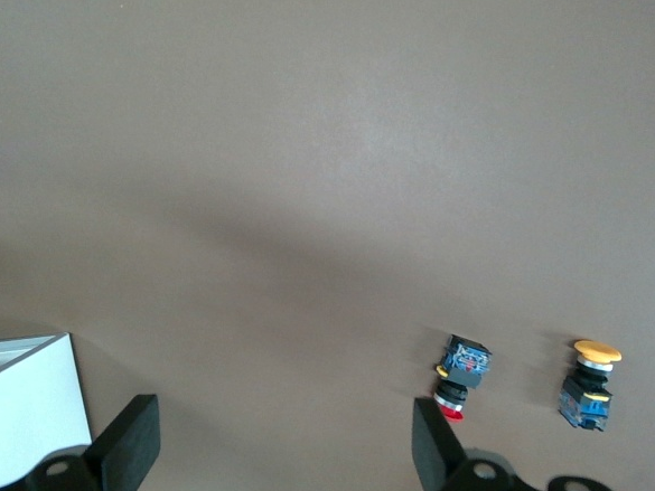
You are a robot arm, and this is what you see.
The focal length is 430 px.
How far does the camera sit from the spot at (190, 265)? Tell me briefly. Close to 432mm.
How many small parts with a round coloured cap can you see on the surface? There are two of them.
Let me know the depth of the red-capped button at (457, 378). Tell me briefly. The camera is 415mm from the red-capped button at (457, 378).
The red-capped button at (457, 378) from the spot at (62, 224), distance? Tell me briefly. ~420mm
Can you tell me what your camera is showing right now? I see a plain greyish surface with two small push-button-like parts, one with a yellow cap and one with a red cap, a white object at the left edge, and black gripper fingers at the bottom.
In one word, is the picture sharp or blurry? Sharp
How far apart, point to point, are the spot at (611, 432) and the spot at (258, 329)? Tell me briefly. It's about 382mm.
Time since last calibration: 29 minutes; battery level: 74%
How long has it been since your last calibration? 29 minutes
